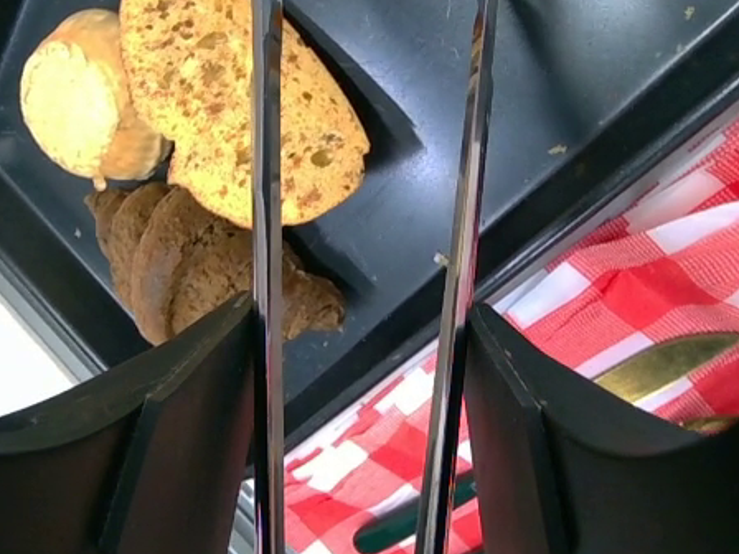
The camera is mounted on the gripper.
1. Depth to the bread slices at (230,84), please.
The camera is 8.5in from the bread slices at (230,84).
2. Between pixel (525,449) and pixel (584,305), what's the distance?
Around 5.9in.
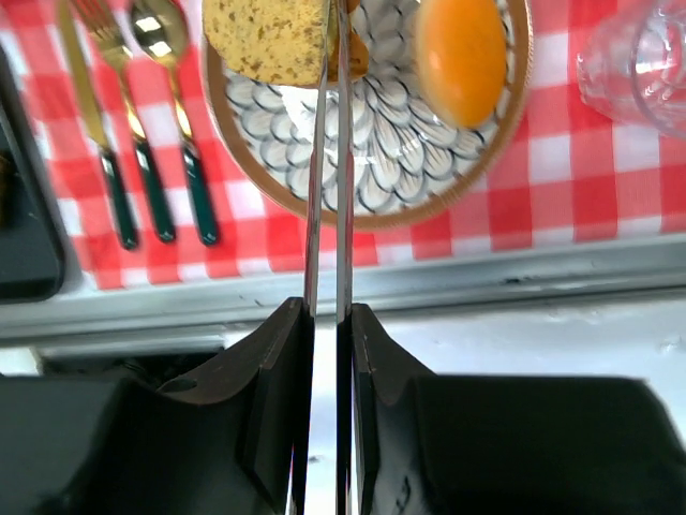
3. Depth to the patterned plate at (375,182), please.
The camera is 11.9in from the patterned plate at (375,182).
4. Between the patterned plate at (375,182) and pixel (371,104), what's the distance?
Around 2.1in.
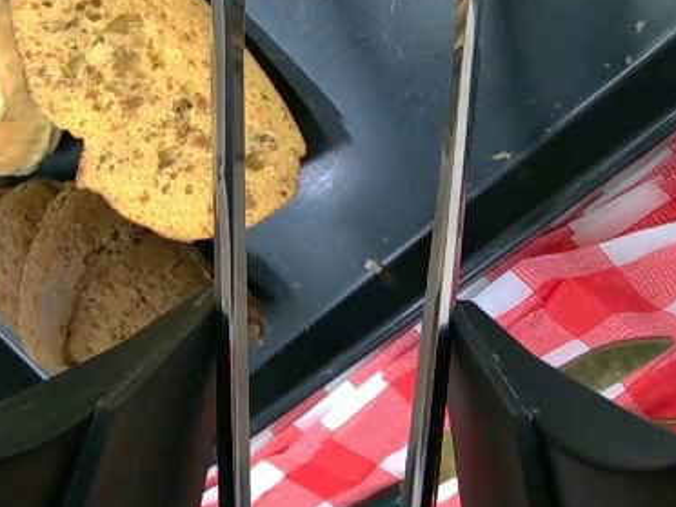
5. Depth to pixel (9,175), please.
The camera is 10.0in from pixel (9,175).
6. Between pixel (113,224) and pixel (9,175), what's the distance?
Around 2.0in.
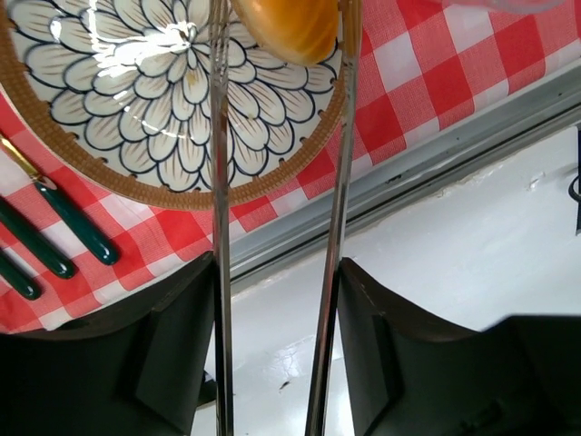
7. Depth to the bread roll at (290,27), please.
The camera is 7.4in from the bread roll at (290,27).
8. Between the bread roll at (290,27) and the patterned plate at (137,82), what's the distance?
Around 4.2in.
